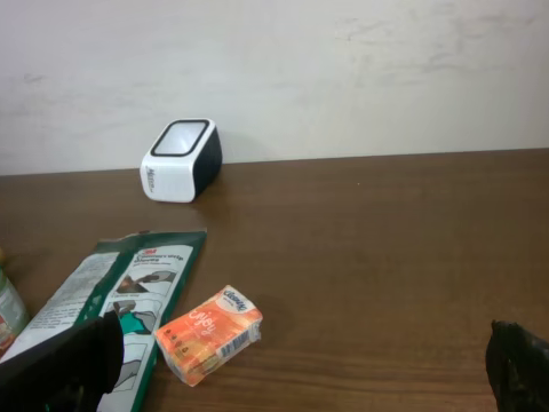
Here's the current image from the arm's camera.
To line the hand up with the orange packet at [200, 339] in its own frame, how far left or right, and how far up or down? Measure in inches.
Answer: left: 2.9 in, down: 5.5 in
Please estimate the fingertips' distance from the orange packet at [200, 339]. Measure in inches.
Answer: approx 8.3 in
